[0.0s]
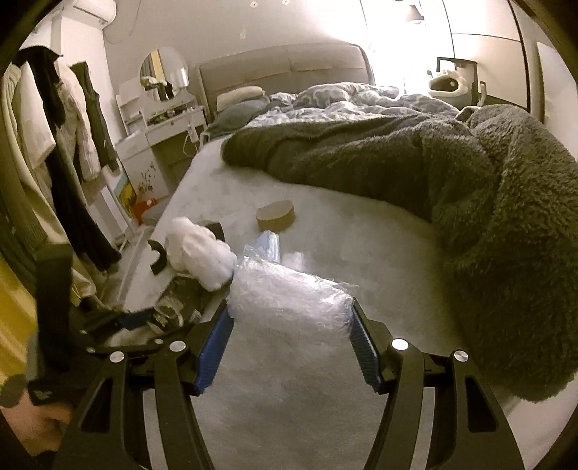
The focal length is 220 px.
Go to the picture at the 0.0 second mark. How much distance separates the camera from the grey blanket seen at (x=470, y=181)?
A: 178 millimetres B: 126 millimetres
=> B
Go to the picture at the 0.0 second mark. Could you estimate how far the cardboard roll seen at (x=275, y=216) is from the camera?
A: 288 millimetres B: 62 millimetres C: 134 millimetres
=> A
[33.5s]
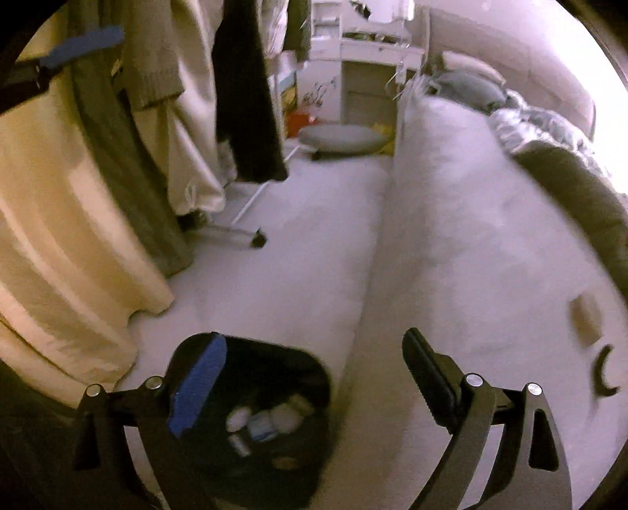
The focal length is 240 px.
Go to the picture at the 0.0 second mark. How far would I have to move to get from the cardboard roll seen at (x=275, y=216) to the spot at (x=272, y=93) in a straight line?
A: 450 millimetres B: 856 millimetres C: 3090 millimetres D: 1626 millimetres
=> D
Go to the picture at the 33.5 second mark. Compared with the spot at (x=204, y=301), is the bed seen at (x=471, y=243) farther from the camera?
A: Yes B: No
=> B
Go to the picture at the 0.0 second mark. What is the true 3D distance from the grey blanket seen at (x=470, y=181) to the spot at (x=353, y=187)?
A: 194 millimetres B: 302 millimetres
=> A
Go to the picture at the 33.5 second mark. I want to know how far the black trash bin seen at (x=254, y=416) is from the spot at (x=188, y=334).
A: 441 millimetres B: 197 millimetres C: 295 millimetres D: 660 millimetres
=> C
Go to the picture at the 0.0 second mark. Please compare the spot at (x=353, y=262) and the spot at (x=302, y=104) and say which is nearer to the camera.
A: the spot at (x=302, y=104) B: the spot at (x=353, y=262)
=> B
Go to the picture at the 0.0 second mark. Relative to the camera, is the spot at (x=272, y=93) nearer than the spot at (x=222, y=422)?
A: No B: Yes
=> A
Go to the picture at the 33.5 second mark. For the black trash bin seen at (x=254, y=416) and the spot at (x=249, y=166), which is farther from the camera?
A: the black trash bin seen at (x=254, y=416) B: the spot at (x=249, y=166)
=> B
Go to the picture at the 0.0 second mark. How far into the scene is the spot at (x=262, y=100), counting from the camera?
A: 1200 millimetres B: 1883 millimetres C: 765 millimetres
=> A
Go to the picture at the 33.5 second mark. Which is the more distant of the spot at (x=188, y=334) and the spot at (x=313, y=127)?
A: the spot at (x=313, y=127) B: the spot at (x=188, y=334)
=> A
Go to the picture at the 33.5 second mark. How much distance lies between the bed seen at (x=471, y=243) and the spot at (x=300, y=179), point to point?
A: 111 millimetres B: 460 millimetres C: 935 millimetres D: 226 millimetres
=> C
